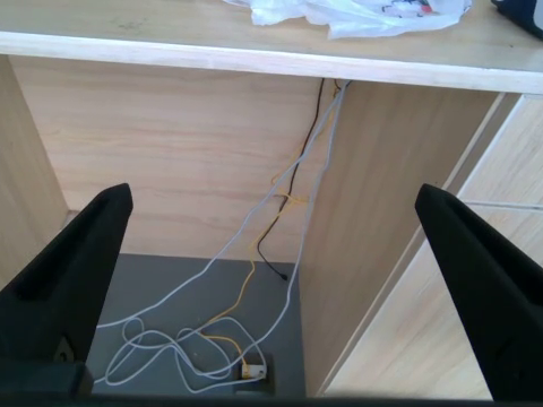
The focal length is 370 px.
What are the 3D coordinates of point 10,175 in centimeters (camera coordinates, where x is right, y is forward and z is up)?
(-60.3, 83.9, 6.4)

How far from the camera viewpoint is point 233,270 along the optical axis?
1266 millimetres

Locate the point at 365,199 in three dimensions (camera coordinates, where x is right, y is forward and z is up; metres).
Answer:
(0.167, 0.685, 0.006)

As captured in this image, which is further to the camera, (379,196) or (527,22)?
(379,196)

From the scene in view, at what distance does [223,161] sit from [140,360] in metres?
0.619

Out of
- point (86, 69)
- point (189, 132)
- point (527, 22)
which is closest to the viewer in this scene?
point (527, 22)

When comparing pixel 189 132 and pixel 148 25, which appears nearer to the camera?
pixel 148 25

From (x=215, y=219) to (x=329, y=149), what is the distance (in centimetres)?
42.6

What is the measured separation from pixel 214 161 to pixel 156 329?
54.4 centimetres

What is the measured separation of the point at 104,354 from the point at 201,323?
0.290 meters

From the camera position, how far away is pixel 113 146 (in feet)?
3.183

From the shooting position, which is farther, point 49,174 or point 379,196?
point 49,174

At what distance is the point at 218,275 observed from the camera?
1.249 metres

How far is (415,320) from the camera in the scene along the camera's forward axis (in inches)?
23.54

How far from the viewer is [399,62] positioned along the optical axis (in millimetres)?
301

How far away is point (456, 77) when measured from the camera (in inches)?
12.20

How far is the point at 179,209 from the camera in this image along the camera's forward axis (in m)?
1.134

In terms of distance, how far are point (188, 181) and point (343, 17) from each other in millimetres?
804

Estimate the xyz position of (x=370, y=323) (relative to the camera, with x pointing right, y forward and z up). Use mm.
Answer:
(160, 621, -197)

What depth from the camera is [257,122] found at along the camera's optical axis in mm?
921

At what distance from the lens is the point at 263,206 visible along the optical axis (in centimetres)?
111.0

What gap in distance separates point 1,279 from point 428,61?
95.4 cm

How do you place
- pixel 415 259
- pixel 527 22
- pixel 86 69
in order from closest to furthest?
pixel 527 22 < pixel 415 259 < pixel 86 69
